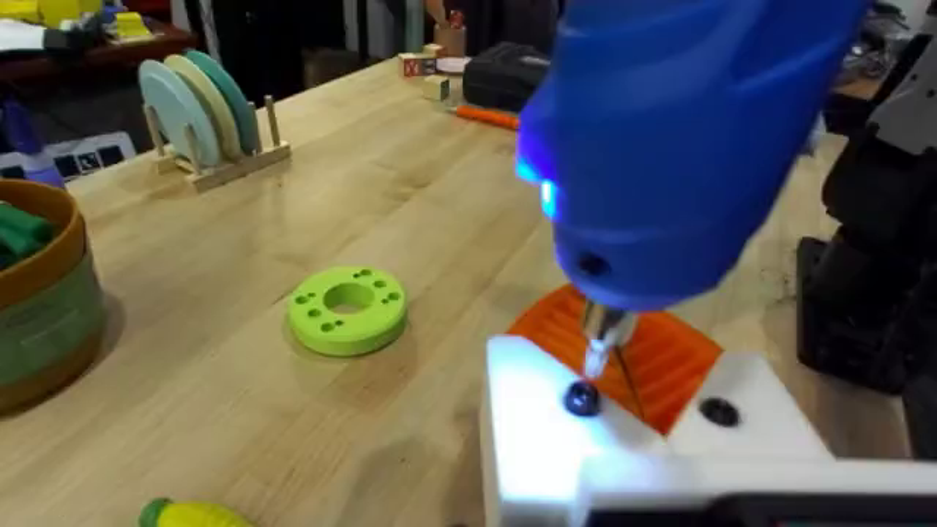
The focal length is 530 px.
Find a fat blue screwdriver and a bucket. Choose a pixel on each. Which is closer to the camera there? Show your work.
Fat blue screwdriver: at (688, 132), depth ≈ 9.7 cm
Bucket: at (43, 316), depth ≈ 31.4 cm
Comparison: 9.7 < 31.4
Answer: fat blue screwdriver
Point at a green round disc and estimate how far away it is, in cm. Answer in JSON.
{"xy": [349, 309], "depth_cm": 42.3}
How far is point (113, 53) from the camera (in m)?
1.312
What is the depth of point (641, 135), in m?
0.100
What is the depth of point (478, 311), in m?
0.435
